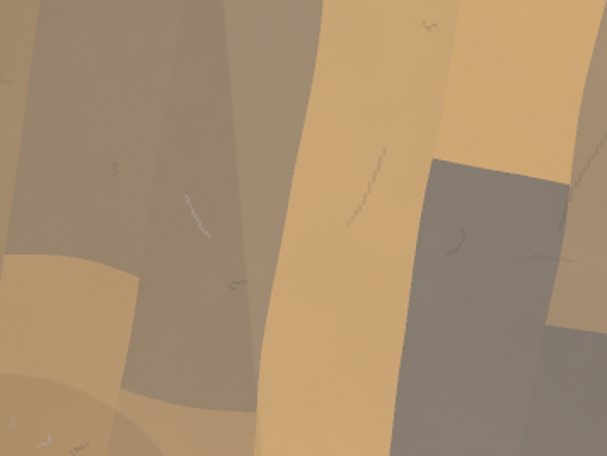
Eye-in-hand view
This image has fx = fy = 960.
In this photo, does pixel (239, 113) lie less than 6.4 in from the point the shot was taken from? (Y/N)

N.

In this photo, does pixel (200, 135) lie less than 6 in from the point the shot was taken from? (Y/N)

N.

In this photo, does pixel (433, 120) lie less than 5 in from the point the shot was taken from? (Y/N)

N.

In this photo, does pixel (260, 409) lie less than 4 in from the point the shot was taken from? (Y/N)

N.

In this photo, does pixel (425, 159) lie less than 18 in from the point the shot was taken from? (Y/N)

Y.

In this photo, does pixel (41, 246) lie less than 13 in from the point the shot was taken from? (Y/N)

Y.

